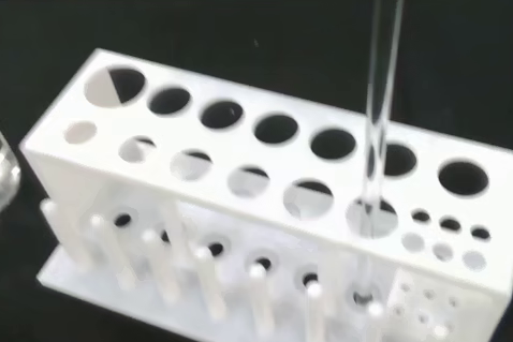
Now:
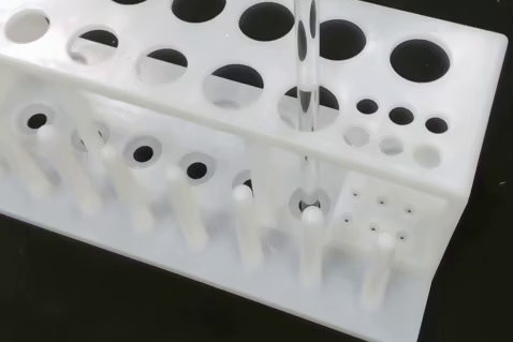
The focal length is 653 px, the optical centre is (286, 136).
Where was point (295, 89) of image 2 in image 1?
[360, 201]
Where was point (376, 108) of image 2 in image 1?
[428, 218]
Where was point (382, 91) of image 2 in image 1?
[432, 203]
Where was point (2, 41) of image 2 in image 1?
[115, 160]
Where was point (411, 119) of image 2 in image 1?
[458, 228]
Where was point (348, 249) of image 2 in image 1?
[400, 338]
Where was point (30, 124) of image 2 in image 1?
[116, 223]
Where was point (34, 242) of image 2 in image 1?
[122, 329]
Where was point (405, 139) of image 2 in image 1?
[454, 246]
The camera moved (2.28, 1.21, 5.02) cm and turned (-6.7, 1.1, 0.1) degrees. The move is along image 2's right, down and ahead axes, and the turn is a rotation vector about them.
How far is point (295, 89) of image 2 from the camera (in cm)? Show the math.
In image 1: (360, 201)
Lens distortion: small
With the camera's turn undone = (360, 201) rotated by (6.7, -1.1, -0.1) degrees = (347, 124)
Shift in x = 347 - 295 = 52 px
Pixels from centre = 347 - 286 = 61 px
Depth = (focal length * move right - pixels from centre * move ahead) / shift = (653 * 2.28 - 61 * 5.02) / 52 = (1488.84 - 306.22) / 52 = 1182.62 / 52 = 22.7 cm
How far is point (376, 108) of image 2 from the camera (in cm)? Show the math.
In image 1: (428, 218)
Lens distortion: small
With the camera's turn undone = (428, 218) rotated by (6.7, -1.1, -0.1) degrees = (414, 141)
Shift in x = 414 - 376 = 38 px
Pixels from centre = 414 - 286 = 128 px
Depth = (focal length * move right - pixels from centre * move ahead) / shift = (653 * 2.28 - 128 * 5.02) / 38 = (1488.84 - 642.56) / 38 = 846.28 / 38 = 22.3 cm
